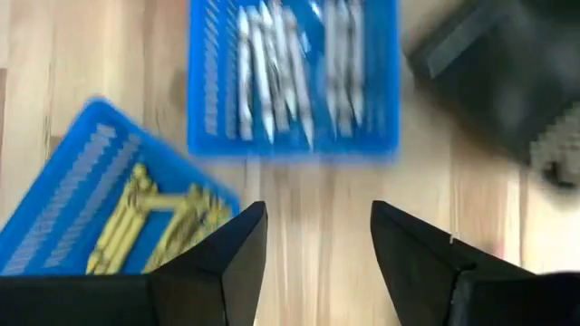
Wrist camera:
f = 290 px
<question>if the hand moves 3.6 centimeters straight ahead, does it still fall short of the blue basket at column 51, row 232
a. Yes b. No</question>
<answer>a</answer>
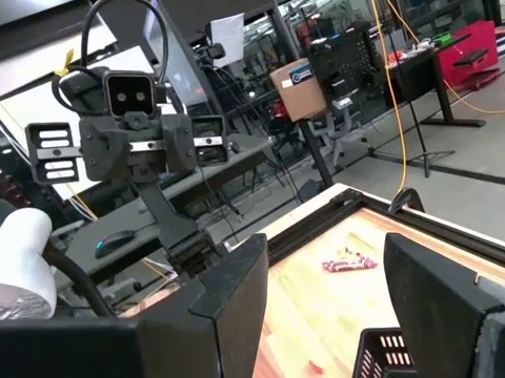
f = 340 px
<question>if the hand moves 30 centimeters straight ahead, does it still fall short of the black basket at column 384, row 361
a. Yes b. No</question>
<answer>b</answer>
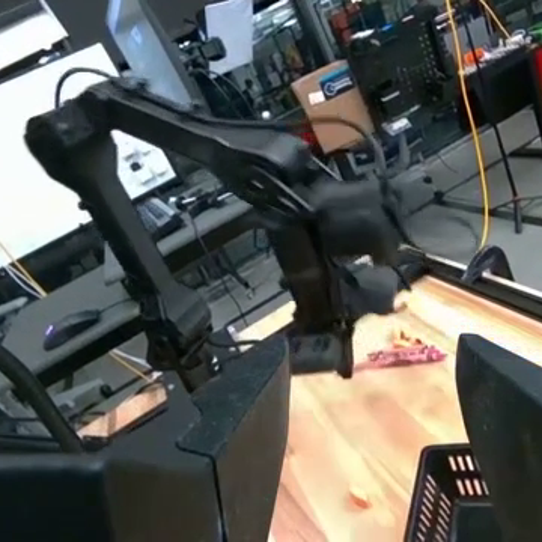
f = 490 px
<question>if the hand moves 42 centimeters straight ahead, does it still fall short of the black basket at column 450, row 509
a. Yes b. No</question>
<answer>b</answer>
